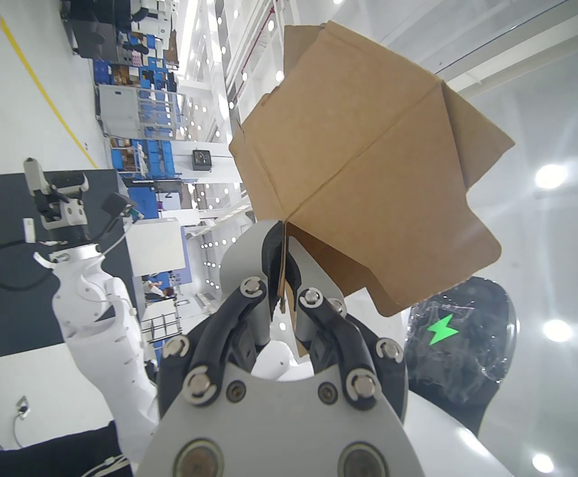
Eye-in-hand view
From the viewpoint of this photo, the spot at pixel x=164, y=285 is four hundred ninety-six centimetres away.
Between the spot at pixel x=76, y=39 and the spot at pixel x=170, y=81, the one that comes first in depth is the spot at pixel x=76, y=39.
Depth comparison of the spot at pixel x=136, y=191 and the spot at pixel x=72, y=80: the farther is the spot at pixel x=136, y=191.
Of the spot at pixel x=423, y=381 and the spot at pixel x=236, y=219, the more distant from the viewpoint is the spot at pixel x=236, y=219.
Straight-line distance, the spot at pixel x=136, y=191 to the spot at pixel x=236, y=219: four hundred nineteen centimetres.
